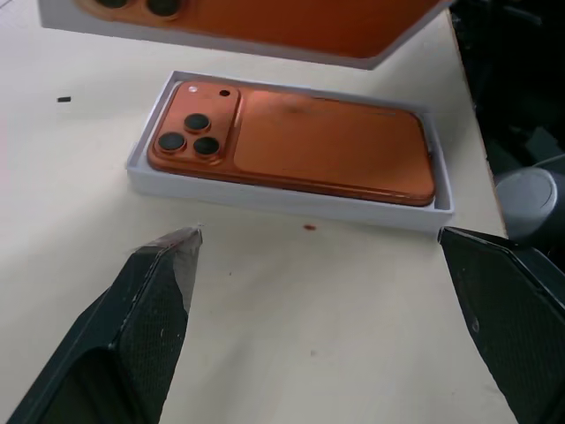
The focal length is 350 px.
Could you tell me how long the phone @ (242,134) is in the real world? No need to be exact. Maybe 16 cm.
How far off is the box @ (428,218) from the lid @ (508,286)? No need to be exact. 13 cm
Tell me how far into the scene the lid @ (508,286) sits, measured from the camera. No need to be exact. I'd estimate 7 cm.
